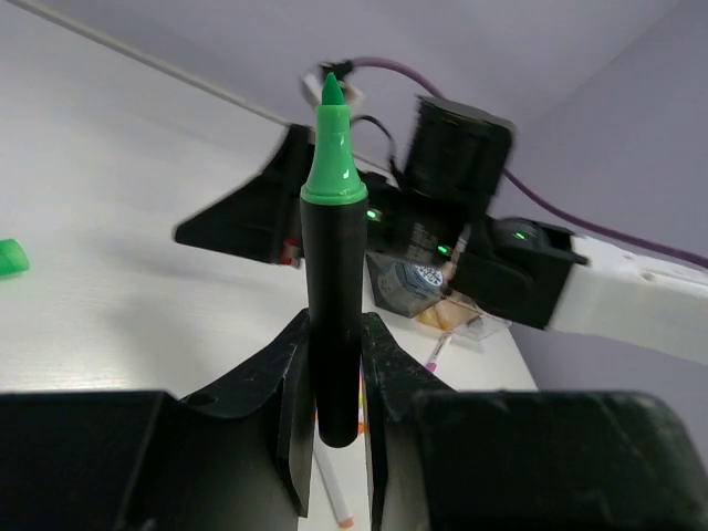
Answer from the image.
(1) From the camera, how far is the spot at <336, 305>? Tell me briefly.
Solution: Roughly 11.1 cm from the viewpoint.
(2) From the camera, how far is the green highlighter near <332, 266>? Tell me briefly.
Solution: Roughly 10.7 cm from the viewpoint.
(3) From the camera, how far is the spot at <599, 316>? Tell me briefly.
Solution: Roughly 28.9 cm from the viewpoint.
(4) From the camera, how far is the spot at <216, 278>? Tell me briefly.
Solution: Roughly 42.8 cm from the viewpoint.
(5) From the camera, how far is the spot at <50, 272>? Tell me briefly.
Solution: Roughly 32.5 cm from the viewpoint.
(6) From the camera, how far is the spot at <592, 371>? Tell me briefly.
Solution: Roughly 76.2 cm from the viewpoint.
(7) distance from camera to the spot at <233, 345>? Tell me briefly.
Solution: Estimated at 39.9 cm.
